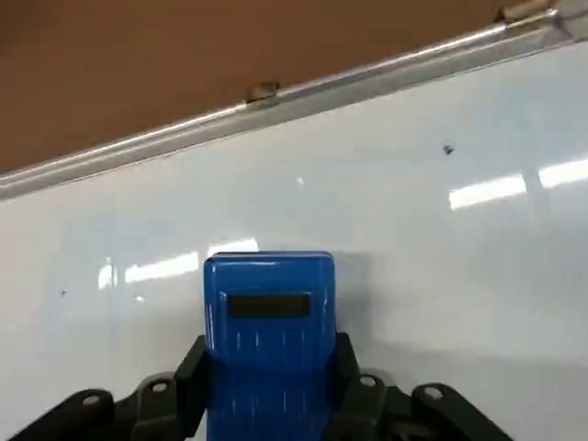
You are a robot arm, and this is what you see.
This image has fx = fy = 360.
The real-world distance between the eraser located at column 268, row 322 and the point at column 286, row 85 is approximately 125 mm.
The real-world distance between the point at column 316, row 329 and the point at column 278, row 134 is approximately 96 mm.
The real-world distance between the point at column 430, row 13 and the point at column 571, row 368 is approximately 165 mm.
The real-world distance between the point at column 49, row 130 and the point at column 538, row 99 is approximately 281 mm.
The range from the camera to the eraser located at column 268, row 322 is 129 mm.
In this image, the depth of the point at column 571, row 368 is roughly 132 mm.
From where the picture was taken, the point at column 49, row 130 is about 237 mm away.
